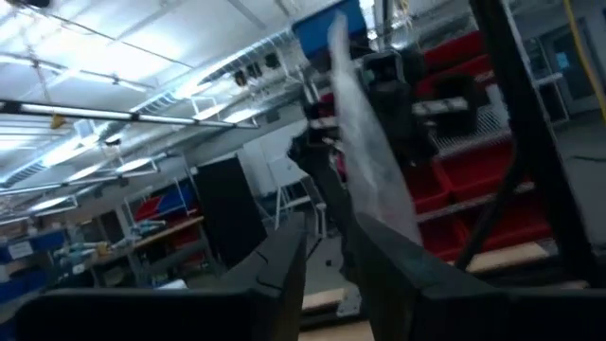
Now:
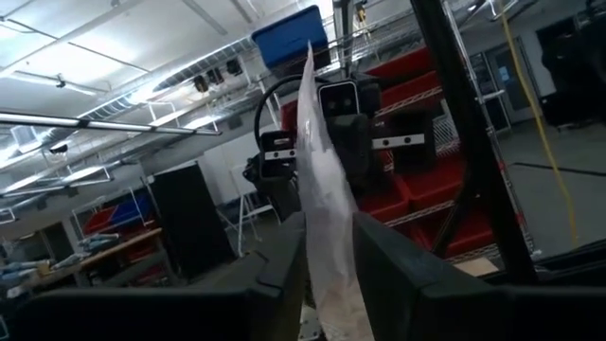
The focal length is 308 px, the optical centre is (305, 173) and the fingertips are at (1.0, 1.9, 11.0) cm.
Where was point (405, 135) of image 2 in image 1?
[447, 100]
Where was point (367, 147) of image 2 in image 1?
[409, 112]
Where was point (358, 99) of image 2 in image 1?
[399, 69]
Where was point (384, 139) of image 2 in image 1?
[426, 104]
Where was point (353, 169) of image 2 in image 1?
[396, 135]
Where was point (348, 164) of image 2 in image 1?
[391, 131]
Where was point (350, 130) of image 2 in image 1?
[392, 96]
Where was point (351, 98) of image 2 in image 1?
[392, 67]
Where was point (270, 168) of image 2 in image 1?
[318, 135]
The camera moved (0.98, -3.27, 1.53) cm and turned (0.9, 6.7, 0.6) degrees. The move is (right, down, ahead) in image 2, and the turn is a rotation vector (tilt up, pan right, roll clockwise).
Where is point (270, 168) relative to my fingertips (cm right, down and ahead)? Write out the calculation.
Same point in image 1: (318, 135)
Lens distortion: small
With the camera's turn undone = (318, 135) rotated by (-0.9, -6.7, -0.6) degrees = (282, 140)
Shift in y = 140 - 168 = -28 px
Pixels from centre = 140 - 173 = -33 px
Depth = (focal length · move down - pixels from centre · move ahead) / shift = (308 · (-3.27) - (-33) · 1.53) / (-28) = (-1007.16 - (-50.49)) / (-28) = -956.67 / (-28) = 34.2 cm
Right of the camera = (x - centre x) · depth / focal length = (270 - 305) · 34.2 / 308 = -3.9 cm
Down from the camera = (y - centre y) · depth / focal length = (168 - 173) · 34.2 / 308 = -0.6 cm
From the fingertips = (right, down, depth) - fingertips = (-3.9, -0.6, 34.2) - (1.0, 1.9, 11.0) = (-4.9, -2.5, 23.2) cm
Is that point where the fingertips would close? no
